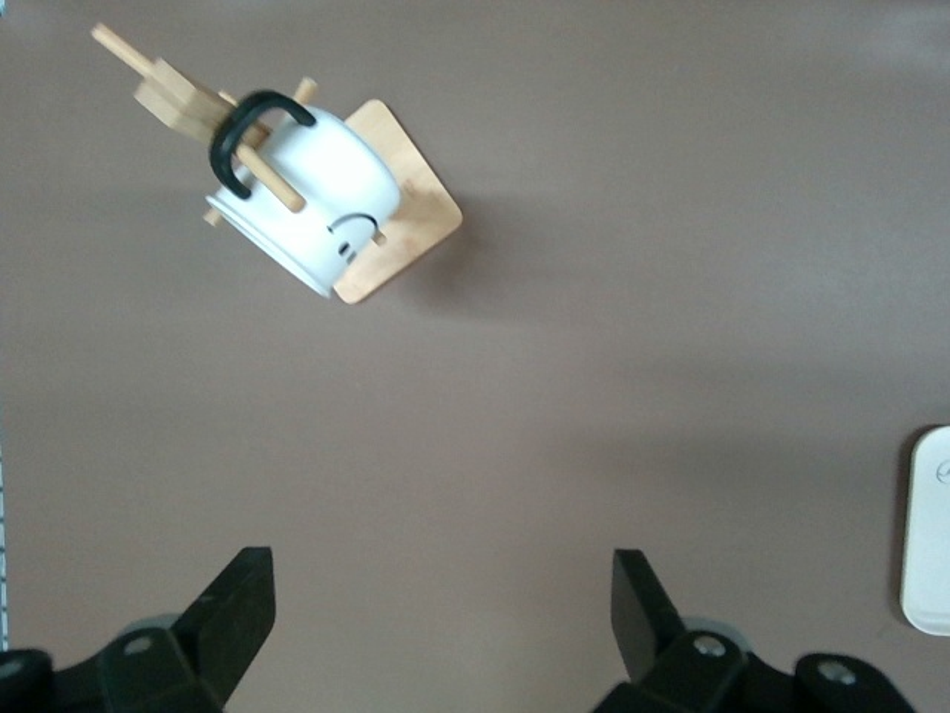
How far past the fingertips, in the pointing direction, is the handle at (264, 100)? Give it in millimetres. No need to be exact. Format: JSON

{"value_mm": 167}

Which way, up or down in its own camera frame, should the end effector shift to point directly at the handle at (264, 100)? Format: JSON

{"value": "up"}

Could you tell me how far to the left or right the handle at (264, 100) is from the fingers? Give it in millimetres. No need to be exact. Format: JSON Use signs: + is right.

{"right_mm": -108}

